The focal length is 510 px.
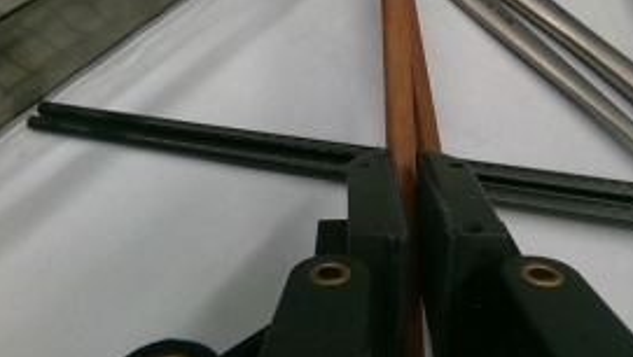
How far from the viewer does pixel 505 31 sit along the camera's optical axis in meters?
0.178

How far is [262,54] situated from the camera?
0.175 m

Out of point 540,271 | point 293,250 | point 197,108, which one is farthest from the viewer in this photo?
point 197,108

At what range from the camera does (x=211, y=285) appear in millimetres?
134

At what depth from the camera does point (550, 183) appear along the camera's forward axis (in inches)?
5.64

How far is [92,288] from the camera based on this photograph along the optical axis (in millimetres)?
133

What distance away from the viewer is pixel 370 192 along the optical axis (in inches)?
3.33

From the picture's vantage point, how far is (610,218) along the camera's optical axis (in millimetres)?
139

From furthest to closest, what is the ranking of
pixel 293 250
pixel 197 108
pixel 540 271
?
pixel 197 108 > pixel 293 250 > pixel 540 271

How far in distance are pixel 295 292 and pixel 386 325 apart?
0.018 m

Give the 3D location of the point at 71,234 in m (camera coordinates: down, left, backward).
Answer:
(0.015, 0.065, -0.141)

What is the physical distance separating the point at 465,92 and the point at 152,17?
0.111m

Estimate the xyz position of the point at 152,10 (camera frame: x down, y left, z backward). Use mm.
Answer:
(-58, 56, -177)

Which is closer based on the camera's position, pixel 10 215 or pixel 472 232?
pixel 472 232

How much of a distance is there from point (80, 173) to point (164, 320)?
5.2 cm

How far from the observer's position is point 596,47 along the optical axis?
173mm

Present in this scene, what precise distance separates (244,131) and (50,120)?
0.190ft

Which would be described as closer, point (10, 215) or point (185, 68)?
point (10, 215)

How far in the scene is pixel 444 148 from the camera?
156mm

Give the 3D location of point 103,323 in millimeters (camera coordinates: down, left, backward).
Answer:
(35, 51, -129)

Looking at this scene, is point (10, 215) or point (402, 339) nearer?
point (402, 339)

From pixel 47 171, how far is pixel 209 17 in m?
0.075

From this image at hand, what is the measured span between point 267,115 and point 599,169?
107 millimetres
